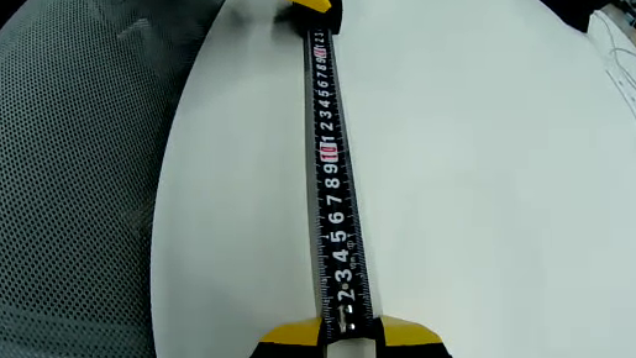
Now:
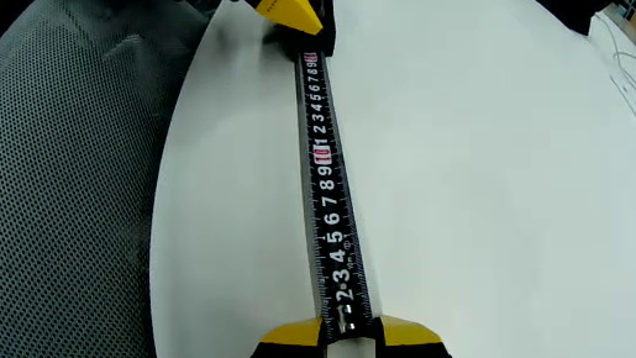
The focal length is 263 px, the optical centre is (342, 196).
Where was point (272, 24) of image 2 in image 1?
[285, 3]
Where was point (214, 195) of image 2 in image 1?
[221, 150]
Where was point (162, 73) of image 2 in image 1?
[177, 45]
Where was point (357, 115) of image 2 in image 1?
[359, 85]
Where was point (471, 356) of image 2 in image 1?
[462, 314]
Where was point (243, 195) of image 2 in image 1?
[249, 150]
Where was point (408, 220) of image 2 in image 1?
[402, 177]
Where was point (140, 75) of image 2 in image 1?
[156, 45]
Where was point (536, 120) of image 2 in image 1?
[529, 103]
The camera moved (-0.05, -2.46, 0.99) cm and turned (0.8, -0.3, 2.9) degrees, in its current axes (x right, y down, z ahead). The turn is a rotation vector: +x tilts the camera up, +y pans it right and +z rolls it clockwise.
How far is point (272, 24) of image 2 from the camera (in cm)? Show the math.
In image 1: (285, 3)
Lens distortion: too large to triangulate
Depth ≈ 23.5 cm
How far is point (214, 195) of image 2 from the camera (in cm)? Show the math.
In image 1: (221, 150)
Lens distortion: too large to triangulate
Depth ≈ 15.7 cm
